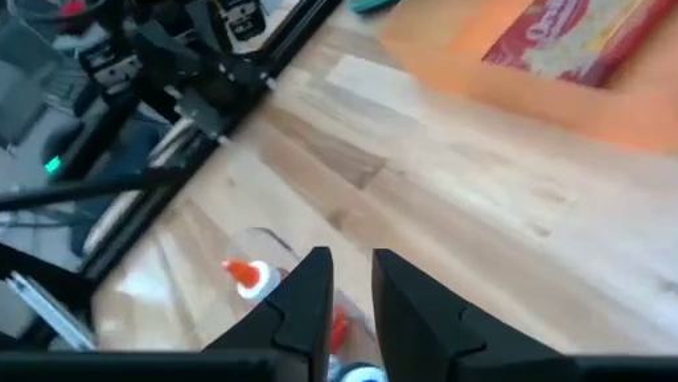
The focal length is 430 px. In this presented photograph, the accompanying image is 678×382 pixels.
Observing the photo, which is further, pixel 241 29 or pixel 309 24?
pixel 309 24

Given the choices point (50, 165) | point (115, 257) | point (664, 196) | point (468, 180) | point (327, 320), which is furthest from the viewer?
point (50, 165)

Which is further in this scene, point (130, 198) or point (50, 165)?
point (50, 165)

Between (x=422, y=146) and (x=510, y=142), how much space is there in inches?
3.12

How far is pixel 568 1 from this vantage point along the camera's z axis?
37.1 centimetres

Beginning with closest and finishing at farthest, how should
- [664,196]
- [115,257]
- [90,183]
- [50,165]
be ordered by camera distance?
[664,196]
[90,183]
[115,257]
[50,165]

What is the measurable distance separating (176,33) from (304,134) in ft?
0.60

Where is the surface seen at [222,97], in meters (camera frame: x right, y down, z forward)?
(-0.166, -0.133, 0.605)

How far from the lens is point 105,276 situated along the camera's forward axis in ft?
2.03

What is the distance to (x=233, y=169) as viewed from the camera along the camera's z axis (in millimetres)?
571

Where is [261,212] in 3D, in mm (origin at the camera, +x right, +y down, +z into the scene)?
(-90, 24, 489)

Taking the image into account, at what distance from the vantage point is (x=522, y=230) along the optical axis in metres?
0.31

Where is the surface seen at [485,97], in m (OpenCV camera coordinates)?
(0.127, -0.081, 0.383)

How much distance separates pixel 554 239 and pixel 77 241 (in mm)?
644

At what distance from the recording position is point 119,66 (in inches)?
15.30

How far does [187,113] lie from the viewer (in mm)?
639

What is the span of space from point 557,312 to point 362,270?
0.492 feet

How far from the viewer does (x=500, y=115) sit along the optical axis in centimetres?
37.2

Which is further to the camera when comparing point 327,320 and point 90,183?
point 90,183

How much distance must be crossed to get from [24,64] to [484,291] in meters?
1.79

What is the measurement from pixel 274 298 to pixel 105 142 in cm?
95.2

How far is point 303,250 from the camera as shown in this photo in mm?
419

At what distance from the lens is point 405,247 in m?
0.36
